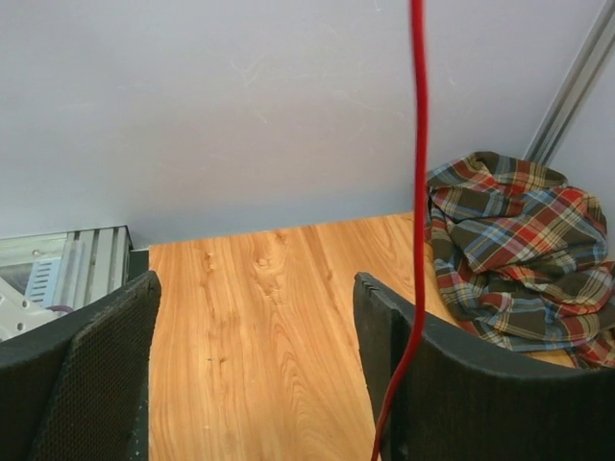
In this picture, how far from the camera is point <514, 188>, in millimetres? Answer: ~689 millimetres.
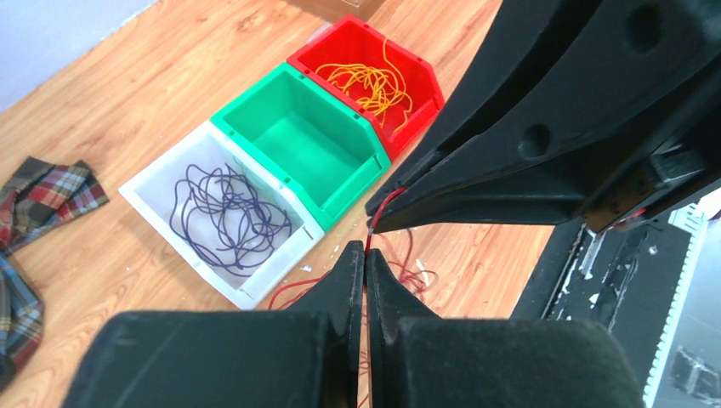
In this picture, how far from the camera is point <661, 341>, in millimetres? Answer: ~414 millimetres.
